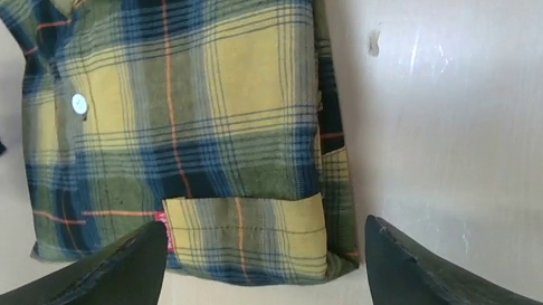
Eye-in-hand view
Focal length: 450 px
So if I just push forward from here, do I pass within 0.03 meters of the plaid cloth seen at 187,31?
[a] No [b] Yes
a
